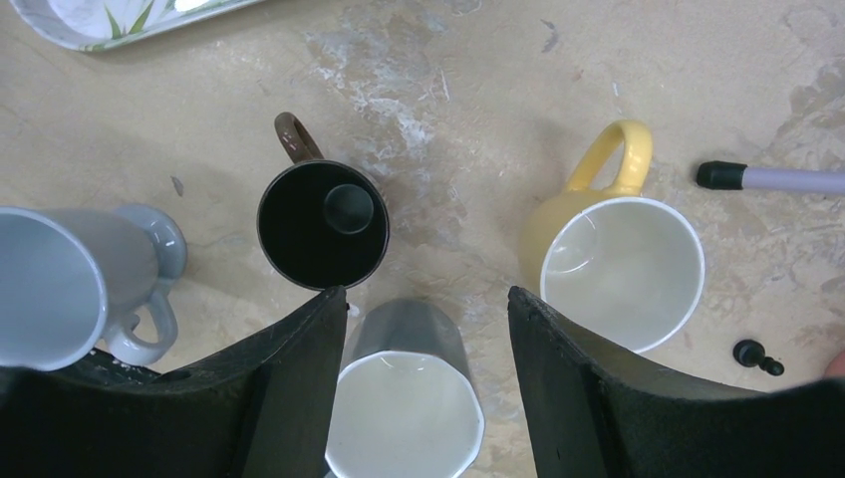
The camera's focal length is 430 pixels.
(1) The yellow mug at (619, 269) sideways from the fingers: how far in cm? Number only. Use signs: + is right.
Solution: +12.0
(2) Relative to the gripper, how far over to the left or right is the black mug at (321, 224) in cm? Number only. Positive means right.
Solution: -7.0
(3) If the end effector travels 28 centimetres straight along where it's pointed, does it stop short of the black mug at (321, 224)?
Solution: No.
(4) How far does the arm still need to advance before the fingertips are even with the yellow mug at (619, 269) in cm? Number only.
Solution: 9.1
